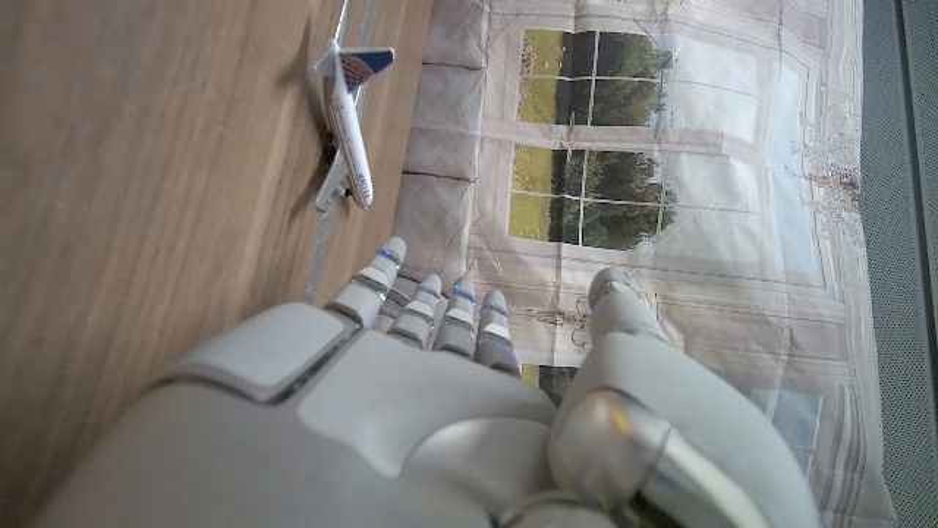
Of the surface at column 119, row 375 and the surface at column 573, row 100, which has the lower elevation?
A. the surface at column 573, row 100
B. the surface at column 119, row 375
B
